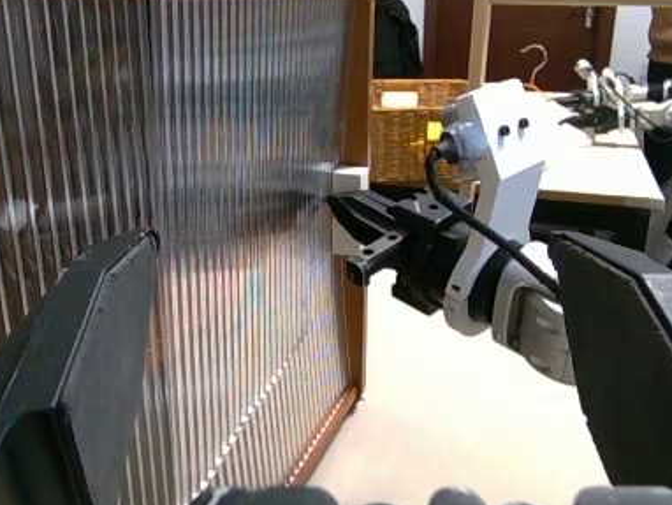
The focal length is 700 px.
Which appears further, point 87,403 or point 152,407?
point 152,407

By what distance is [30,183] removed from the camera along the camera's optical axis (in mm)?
191

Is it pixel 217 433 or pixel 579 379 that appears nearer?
pixel 579 379

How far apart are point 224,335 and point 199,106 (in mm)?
107

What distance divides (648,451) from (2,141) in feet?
0.546

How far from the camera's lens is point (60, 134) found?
0.199 meters

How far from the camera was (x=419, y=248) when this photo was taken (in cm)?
40.0

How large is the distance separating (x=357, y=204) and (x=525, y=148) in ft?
0.339

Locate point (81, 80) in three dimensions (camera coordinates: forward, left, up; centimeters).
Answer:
(20.3, 7.6, 5.2)

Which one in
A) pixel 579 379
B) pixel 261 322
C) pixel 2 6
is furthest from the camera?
pixel 261 322

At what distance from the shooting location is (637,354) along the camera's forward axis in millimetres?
85

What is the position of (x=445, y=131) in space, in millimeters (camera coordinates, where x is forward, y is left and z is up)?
(363, -57, 63)

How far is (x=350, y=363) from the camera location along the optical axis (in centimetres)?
51.0

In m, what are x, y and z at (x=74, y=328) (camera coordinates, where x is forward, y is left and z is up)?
(0.076, 0.029, -0.008)

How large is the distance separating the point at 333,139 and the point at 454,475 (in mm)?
222

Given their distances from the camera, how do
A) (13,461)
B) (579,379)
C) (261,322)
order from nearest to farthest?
(13,461), (579,379), (261,322)

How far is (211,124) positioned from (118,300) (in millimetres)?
190

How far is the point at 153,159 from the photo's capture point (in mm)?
239

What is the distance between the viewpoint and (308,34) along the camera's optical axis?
0.353 meters

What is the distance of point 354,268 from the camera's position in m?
0.379

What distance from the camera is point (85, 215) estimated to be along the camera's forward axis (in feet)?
0.681

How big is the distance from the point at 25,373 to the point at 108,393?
0.013m

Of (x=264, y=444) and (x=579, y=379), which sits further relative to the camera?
(x=264, y=444)
